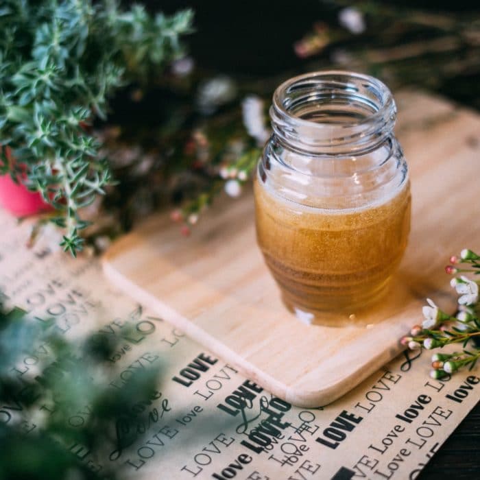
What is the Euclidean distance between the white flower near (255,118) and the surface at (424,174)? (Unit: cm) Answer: 9.2 cm
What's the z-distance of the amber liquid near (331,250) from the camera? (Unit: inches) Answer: 15.5 in
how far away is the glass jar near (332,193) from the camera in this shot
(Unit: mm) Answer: 389 mm
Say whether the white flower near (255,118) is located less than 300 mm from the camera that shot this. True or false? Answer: false
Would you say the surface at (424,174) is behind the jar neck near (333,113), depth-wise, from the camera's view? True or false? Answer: true
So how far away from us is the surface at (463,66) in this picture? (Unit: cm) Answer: 57.6 cm
